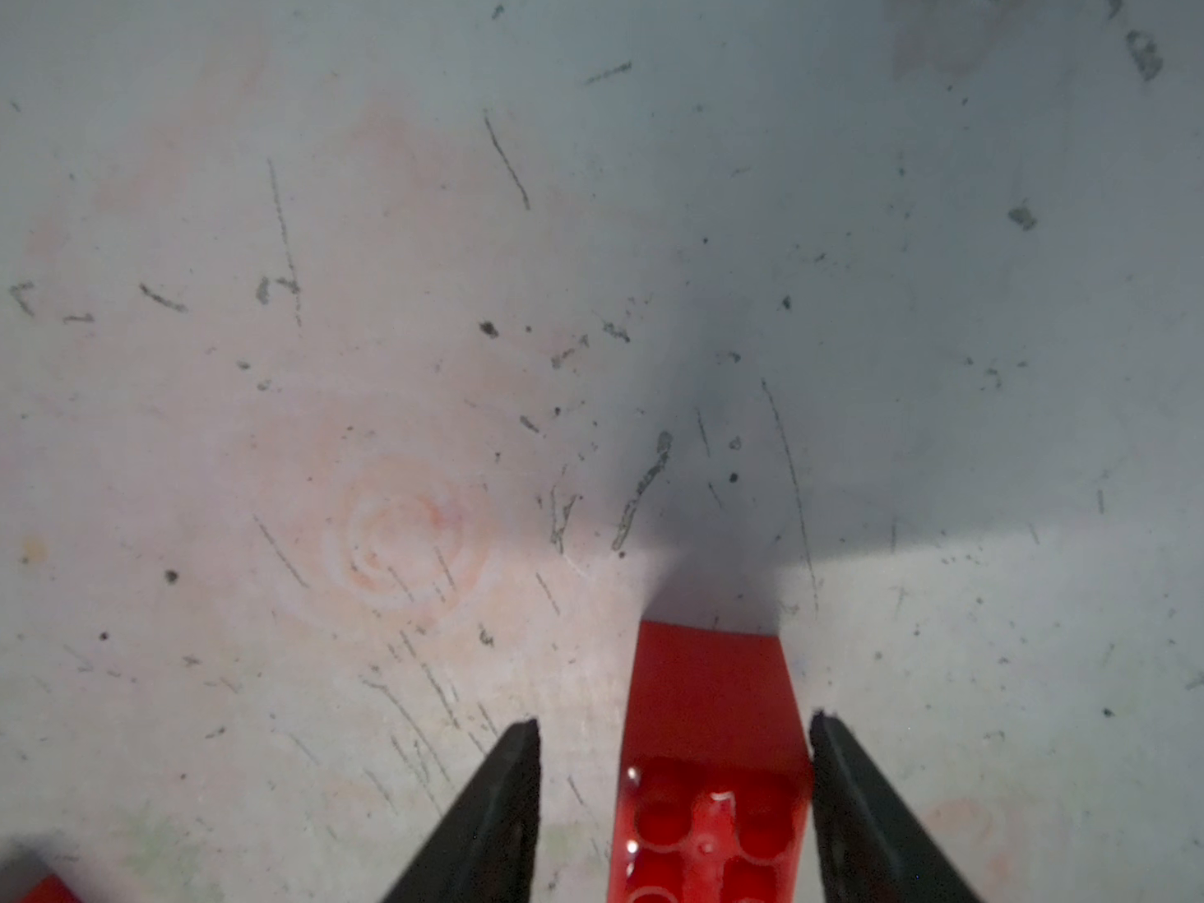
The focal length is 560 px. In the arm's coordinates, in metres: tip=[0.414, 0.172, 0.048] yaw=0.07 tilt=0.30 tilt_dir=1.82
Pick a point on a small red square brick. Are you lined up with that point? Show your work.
Small red square brick: at (710, 771)
Spot straight below the gripper: (664, 741)
Gap right in the image ≈ 0.007 m
Gap up in the image ≈ 0.004 m
Image right, in the arm's axes = (cos(yaw), sin(yaw)) = (cos(0.07), sin(0.07)) = (0.998, 0.070)
Image up, in the arm's axes = (-sin(yaw), cos(yaw)) = (-0.070, 0.998)
Move = gap right × image right + gap up × image up = 0.007 × (0.998, 0.070) + 0.004 × (-0.070, 0.998) = (0.007, 0.004) m
Target = tip + move = (0.414, 0.172) + (0.007, 0.004) = (0.421, 0.176) m
Length of the move = √(0.007² + 0.004²) = 0.008 m
Lined up (within 0.02 m)? 0.008 < 0.02, so yes
